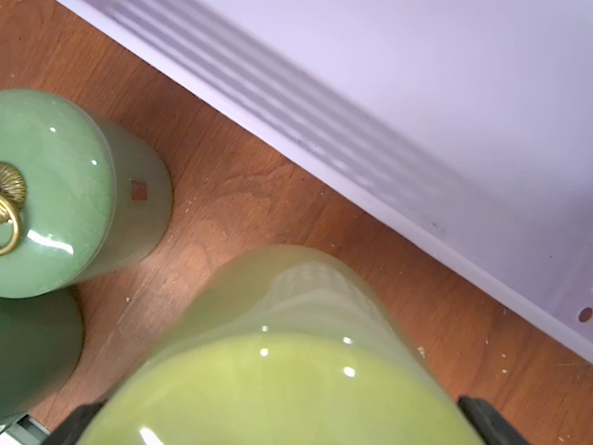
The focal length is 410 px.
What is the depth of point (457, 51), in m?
0.234
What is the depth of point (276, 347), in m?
0.060
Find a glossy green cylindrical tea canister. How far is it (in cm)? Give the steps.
Position in the image: (48, 189)
Endpoints: (12, 90), (73, 282)
Apparent size = sqrt((73 - 12)^2 + (282 - 90)^2) = 201 px
Real size ≈ 7.4 cm
Distance from the camera = focal length * real size / apparent size = 410 * 7.4 / 201 = 15.1 cm
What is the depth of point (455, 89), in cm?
23.4
